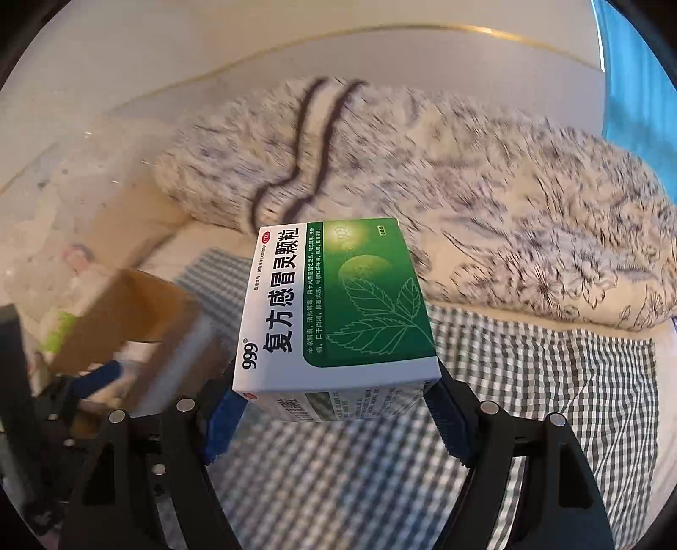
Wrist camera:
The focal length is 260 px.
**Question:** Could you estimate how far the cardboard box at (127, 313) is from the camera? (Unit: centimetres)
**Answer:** 37.9 centimetres

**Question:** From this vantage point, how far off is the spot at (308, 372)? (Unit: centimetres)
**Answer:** 8.7 centimetres

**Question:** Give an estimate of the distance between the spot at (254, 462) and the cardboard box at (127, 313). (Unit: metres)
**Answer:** 0.361 metres

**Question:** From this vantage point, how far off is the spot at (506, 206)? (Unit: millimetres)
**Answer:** 424 millimetres

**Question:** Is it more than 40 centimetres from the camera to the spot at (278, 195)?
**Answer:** yep

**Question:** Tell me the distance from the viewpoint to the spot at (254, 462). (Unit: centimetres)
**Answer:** 26.6 centimetres

